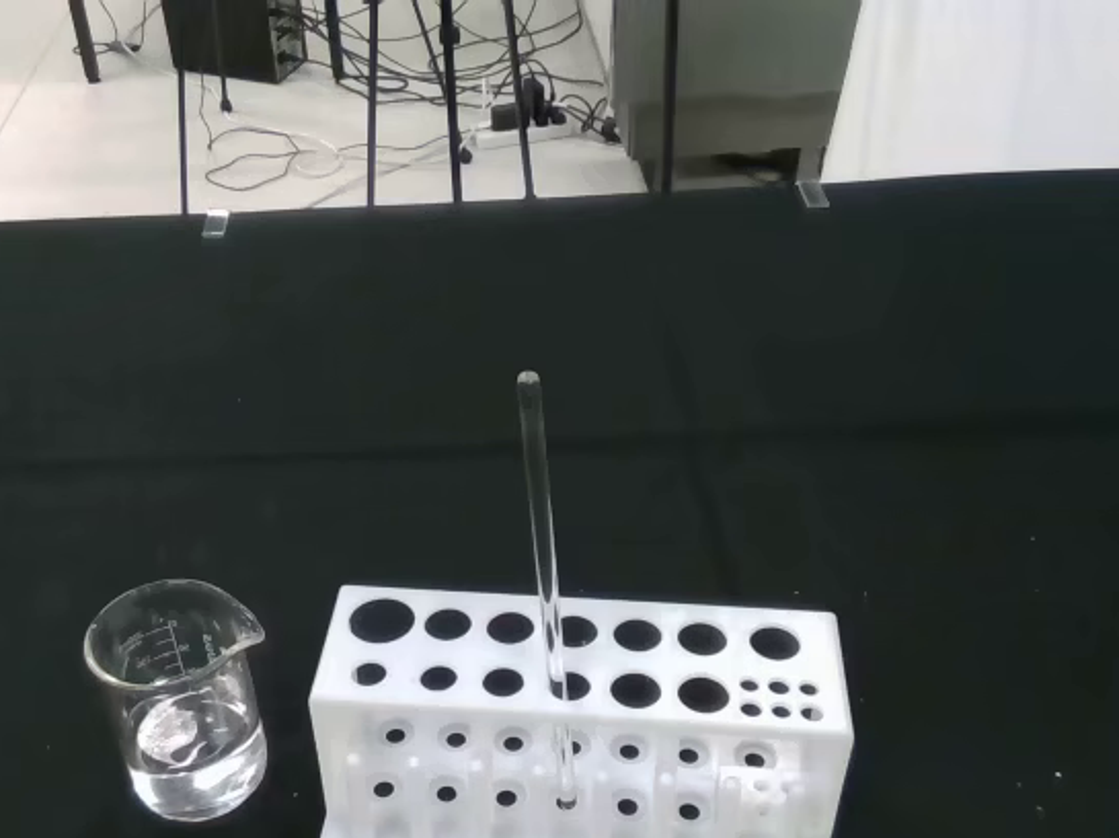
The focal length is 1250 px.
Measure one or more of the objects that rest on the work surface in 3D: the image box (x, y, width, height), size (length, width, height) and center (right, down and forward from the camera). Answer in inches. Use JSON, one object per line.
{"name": "glass beaker", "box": [84, 579, 183, 243], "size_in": [2.7, 2.7, 3.9], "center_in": [-6.8, 5.2, 22.4]}

